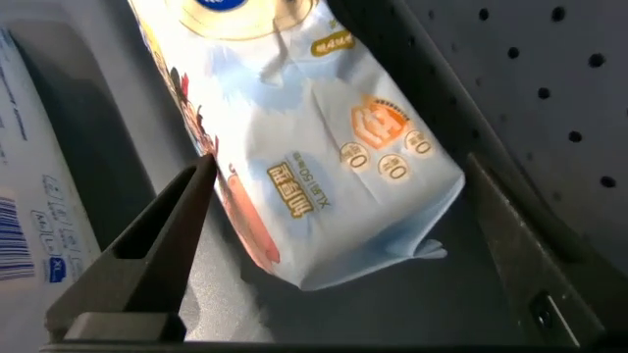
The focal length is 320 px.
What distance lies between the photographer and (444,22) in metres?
0.205

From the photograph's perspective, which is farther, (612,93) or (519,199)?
(612,93)

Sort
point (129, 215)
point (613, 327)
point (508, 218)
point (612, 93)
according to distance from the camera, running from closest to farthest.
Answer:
point (613, 327), point (508, 218), point (612, 93), point (129, 215)

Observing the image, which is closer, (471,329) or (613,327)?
(613,327)

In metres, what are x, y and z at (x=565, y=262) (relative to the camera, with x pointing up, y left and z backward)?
(-0.020, -0.060, -0.075)

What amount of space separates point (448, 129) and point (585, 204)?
0.089 m

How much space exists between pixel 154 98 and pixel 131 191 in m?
0.063

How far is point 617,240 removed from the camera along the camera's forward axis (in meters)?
0.166

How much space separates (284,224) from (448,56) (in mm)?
182

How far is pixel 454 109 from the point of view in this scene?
0.724 feet

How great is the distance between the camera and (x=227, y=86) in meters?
0.107

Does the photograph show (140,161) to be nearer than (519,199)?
No

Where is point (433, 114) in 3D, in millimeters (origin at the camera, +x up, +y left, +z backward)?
(46, -89, -235)

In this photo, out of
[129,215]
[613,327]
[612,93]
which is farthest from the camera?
[129,215]

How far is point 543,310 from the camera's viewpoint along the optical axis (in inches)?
3.03

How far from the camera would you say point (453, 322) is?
8.15 inches

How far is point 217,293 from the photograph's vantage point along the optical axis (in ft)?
0.606

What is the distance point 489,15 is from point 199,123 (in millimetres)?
168

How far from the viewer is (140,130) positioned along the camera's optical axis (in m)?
0.204

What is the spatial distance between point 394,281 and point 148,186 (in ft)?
0.544

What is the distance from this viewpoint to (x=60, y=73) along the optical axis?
0.207 meters

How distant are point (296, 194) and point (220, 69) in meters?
0.052

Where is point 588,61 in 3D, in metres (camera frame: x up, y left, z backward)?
(0.053, -0.127, -0.145)
